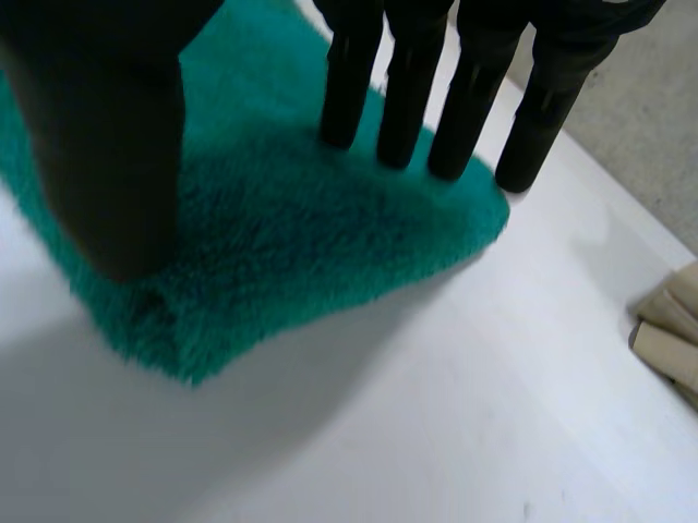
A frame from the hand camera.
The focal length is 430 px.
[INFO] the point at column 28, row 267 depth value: 5 inches
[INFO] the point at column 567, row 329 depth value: 10 inches
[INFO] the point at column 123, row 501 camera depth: 4 inches
